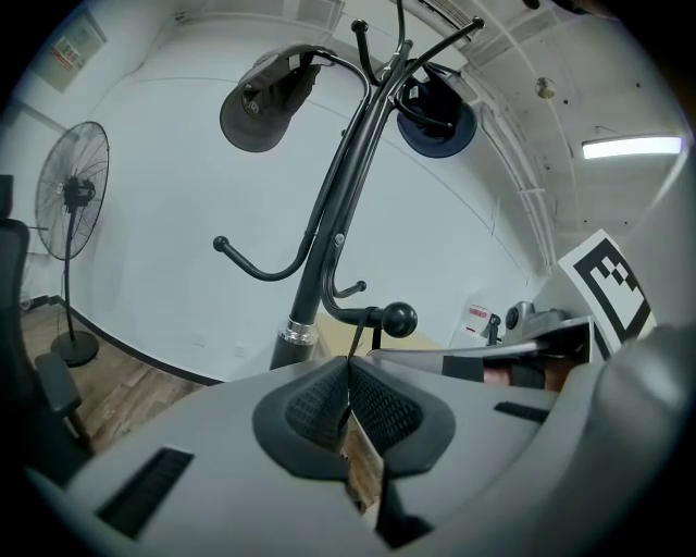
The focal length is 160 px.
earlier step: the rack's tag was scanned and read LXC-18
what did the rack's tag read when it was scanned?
it read LXC-18

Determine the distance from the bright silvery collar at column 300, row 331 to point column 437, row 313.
roughly 172.1 cm

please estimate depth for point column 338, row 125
roughly 97.6 cm

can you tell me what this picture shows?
a fisheye view past a grey gripper with black textured fingers, facing a black coat stand with two caps on it in a white-walled room with a standing fan on the left.

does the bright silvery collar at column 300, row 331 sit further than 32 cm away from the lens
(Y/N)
N

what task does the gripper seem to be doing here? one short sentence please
it seems to be hanging up or taking down caps on a coat rack.

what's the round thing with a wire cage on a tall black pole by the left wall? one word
fan

